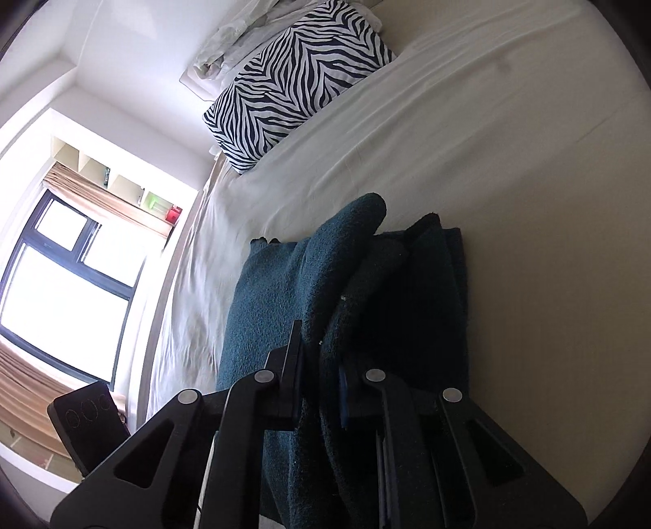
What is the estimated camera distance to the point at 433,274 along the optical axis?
0.151 meters

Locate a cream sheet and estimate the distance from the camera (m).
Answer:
(509, 170), 0.155 m

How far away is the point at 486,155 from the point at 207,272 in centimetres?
60.6

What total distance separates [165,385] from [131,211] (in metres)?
2.296

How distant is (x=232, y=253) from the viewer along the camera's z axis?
508 mm

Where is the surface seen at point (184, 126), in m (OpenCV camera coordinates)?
(-1.167, -1.187, 1.731)

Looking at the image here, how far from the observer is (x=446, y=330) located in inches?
5.28

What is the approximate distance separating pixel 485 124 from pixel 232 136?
0.711 metres

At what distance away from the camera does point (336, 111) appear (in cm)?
46.3

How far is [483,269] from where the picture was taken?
0.495ft

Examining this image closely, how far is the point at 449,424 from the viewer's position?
0.052m

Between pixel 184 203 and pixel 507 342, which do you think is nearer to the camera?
pixel 507 342

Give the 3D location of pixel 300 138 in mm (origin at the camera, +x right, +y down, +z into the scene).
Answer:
(-42, -287, 533)

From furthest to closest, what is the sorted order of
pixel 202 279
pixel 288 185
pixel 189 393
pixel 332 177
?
pixel 202 279 > pixel 288 185 > pixel 332 177 > pixel 189 393

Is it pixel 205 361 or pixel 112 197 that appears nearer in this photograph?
pixel 205 361

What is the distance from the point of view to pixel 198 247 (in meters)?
0.758

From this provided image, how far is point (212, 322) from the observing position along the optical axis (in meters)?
0.456

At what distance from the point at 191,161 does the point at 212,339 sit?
2.069 m
